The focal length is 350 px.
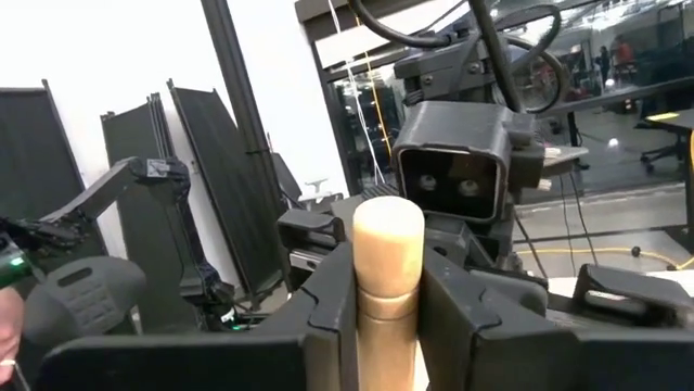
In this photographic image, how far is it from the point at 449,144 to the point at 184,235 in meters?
0.728

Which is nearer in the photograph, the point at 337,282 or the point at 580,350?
the point at 580,350

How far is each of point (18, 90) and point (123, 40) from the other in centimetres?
102.8

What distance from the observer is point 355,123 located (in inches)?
154.74

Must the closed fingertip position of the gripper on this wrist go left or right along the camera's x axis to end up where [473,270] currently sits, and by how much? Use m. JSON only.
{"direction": "right", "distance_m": 0.041}

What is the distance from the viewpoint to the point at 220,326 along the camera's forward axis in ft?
2.656

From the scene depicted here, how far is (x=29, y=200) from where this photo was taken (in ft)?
5.595

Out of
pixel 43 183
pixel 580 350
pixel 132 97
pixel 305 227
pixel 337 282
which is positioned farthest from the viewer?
pixel 132 97

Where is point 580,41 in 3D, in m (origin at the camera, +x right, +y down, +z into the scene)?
(2.246, -1.507, 3.426)

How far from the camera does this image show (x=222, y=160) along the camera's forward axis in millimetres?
2965

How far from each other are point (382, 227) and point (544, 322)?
35 millimetres

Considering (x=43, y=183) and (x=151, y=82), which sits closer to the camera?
(x=43, y=183)

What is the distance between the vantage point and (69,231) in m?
0.531

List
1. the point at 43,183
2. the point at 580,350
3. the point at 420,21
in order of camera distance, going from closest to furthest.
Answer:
the point at 580,350
the point at 43,183
the point at 420,21

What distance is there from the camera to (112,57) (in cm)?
251.4

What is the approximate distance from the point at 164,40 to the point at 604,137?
422.8 cm

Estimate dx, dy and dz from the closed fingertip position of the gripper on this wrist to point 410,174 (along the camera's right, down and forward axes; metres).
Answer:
(0.017, -0.028, 0.057)

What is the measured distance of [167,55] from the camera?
280.0 centimetres

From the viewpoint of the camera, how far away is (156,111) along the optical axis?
2.646m

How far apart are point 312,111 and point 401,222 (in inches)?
151.07

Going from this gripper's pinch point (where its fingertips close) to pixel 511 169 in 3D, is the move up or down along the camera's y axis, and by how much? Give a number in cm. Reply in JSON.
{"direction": "up", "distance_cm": 2.9}

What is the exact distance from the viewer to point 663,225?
267.0cm

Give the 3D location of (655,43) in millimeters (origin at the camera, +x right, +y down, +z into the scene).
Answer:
(2777, -1383, 3194)

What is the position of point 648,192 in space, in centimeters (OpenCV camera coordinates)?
(281.2, -2.1, 330.0)

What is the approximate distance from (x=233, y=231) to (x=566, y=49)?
3.623m

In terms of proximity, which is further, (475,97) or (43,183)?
(43,183)

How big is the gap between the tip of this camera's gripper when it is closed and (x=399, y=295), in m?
0.027
